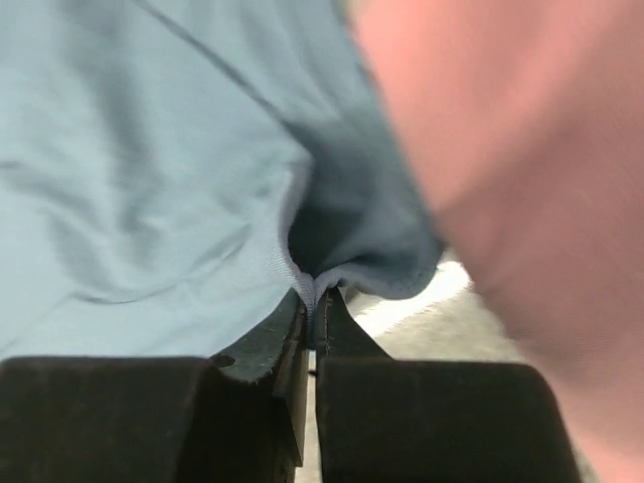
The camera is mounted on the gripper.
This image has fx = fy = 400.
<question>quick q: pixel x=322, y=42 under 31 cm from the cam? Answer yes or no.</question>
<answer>yes</answer>
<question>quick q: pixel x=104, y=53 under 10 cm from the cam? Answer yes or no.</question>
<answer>no</answer>
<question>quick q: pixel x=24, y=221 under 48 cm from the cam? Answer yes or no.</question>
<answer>yes</answer>
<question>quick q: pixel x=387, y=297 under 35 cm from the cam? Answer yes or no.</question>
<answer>yes</answer>
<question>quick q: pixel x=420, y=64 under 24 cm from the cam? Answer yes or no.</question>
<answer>yes</answer>
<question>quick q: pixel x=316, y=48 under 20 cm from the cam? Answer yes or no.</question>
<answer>yes</answer>
